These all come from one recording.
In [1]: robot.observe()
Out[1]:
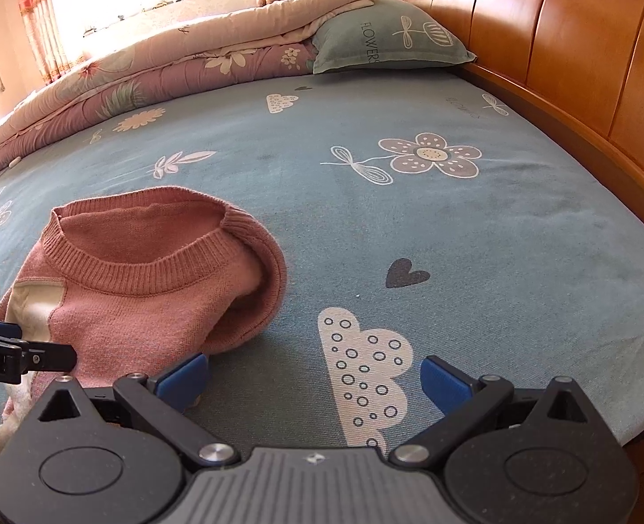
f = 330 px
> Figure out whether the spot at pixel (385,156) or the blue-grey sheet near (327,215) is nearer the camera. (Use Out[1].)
Closer: the blue-grey sheet near (327,215)
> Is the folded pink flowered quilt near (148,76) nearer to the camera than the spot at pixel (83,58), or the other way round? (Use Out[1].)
I'd say the folded pink flowered quilt near (148,76).
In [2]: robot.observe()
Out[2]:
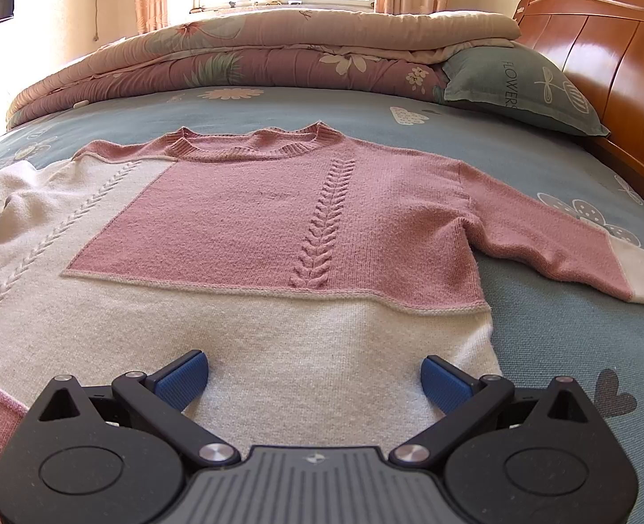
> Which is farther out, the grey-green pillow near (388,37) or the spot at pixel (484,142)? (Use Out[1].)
That's the grey-green pillow near (388,37).
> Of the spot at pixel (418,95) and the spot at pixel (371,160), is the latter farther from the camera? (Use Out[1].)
no
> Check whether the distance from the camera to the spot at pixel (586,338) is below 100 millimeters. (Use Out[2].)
no
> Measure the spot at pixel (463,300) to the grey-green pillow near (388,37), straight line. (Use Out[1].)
Estimated: 744 millimeters.
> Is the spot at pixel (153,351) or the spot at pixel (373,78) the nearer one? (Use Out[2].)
The closer one is the spot at pixel (153,351).
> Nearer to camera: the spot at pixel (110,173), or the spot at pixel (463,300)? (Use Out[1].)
Should be the spot at pixel (463,300).
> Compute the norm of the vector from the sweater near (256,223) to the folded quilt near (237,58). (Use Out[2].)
The distance is about 747 millimeters.
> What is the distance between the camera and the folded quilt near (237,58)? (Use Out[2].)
741 millimeters, roughly.
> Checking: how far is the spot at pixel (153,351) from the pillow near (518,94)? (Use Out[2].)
Close to 798 millimeters.
